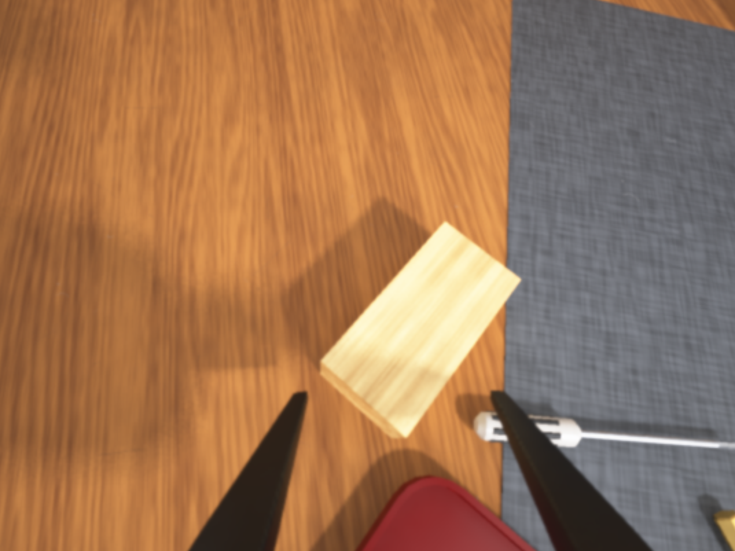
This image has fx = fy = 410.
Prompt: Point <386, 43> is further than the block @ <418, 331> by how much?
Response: It's 9.7 centimetres farther away.

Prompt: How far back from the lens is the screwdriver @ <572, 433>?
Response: It's about 16.6 centimetres away.

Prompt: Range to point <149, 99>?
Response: Its depth is about 21.6 centimetres.

